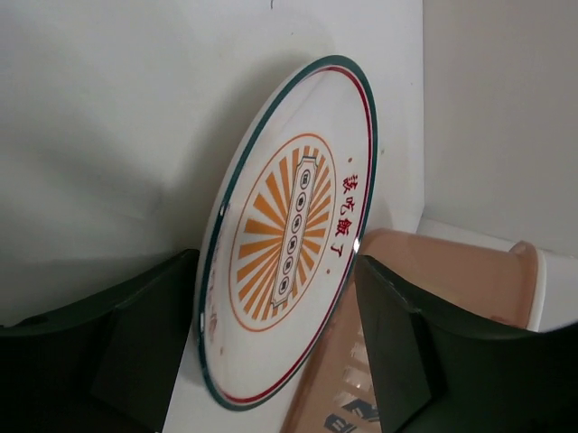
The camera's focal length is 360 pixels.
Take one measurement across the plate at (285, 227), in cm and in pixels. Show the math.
Real size ≈ 17.9 cm
Edges: (228, 407), (339, 55)
Size in pixels = √((339 - 228)² + (407 - 55)²) = 369 px
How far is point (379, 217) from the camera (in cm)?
44.1
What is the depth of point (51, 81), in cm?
8.4
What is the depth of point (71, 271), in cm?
10.2
